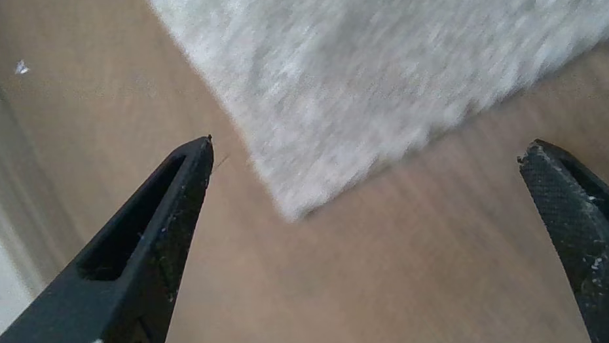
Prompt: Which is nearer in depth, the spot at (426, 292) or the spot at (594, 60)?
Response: the spot at (594, 60)

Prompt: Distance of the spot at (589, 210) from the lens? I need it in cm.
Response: 8.0cm

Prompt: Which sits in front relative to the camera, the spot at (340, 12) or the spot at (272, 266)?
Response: the spot at (340, 12)

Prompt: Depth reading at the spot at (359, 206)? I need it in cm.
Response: 16.8cm

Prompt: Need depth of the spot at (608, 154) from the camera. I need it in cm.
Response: 9.9cm

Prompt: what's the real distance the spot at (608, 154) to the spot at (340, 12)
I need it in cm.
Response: 8.8cm

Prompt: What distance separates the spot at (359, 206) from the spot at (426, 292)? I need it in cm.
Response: 4.2cm

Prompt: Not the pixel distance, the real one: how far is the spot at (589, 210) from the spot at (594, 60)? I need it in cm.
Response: 3.8cm

